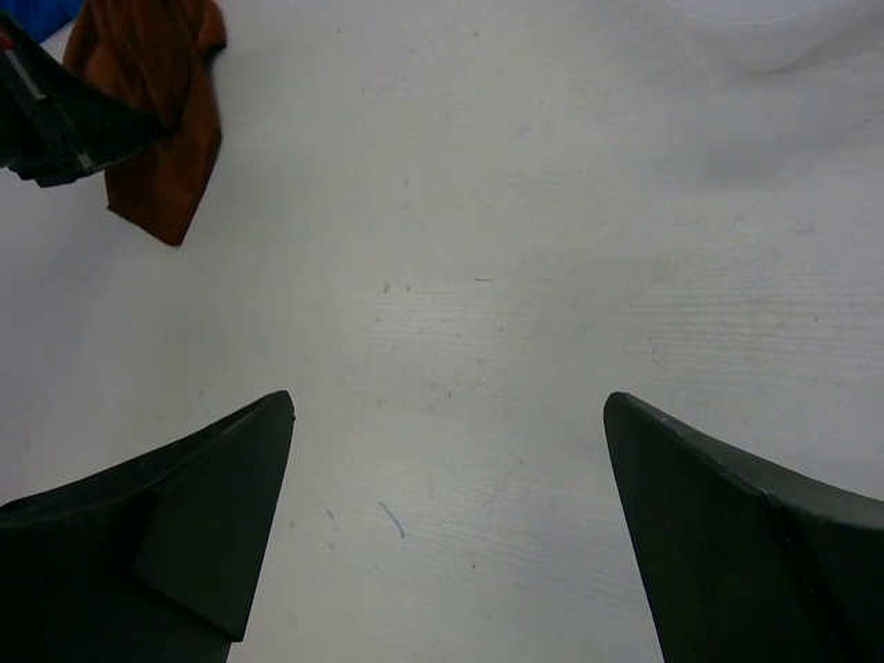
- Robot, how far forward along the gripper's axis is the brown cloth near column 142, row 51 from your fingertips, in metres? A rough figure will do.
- 0.35 metres
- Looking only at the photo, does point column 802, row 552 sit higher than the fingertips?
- no
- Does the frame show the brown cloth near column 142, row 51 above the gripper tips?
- yes
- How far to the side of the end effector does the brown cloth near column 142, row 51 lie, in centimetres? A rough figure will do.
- 24 centimetres to the left
